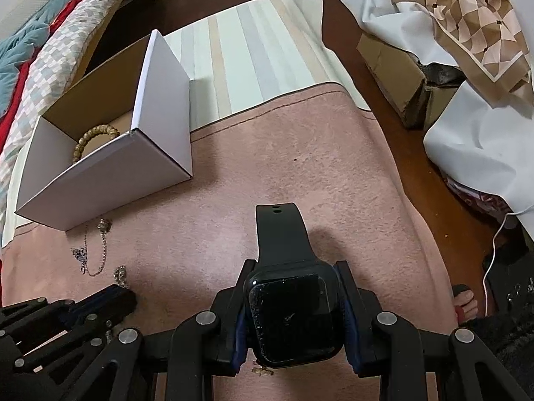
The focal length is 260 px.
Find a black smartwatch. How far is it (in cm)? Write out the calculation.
Location: (293, 314)
Edges: (244, 288), (338, 280)
Size in pixels = sqrt((338 - 244)^2 + (288 - 280)^2) = 94 px
Actual size: about 3.2 cm
Depth = focal length * actual size / size in pixels = 260 * 3.2 / 94 = 8.9 cm
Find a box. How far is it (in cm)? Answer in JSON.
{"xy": [148, 95], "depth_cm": 13.9}
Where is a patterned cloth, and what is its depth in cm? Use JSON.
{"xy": [476, 24], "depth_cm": 36.3}
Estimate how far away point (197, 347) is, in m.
0.063
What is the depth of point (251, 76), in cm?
21.3
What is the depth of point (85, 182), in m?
0.143
